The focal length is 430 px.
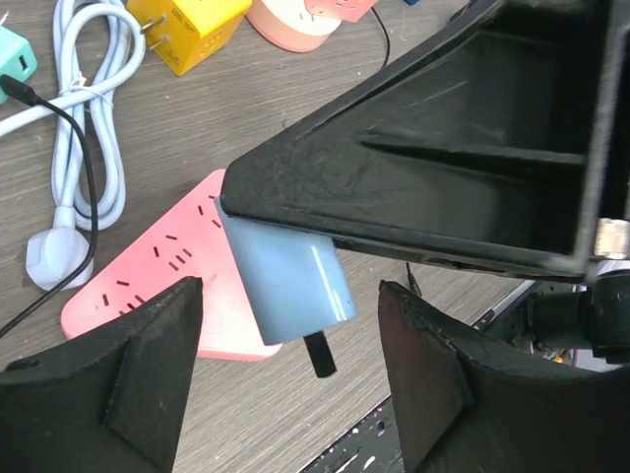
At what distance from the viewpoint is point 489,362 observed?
0.077m

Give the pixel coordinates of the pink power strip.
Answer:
(163,282)

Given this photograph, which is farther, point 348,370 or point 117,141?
point 348,370

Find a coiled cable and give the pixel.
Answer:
[91,109]

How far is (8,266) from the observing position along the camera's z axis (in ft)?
0.806

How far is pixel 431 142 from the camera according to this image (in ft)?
0.319

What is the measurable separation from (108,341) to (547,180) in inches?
4.05

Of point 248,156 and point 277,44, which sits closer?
point 248,156

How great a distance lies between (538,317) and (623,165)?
0.443 metres

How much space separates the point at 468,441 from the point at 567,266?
41 millimetres

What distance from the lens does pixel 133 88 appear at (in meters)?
0.310

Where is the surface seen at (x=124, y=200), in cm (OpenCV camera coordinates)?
(-12.3, -2.3, 26.9)

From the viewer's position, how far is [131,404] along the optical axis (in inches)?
3.33

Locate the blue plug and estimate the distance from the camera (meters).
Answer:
(290, 277), 0.109 meters

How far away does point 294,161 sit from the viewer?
0.335 ft

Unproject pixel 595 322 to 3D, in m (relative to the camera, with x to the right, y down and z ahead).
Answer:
(0.274, 0.085, 0.425)

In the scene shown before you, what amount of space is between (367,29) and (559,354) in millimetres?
442

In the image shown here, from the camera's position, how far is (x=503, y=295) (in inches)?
19.60

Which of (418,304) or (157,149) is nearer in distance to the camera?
(418,304)

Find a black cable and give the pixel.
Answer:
(91, 188)

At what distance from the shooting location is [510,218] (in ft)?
0.332
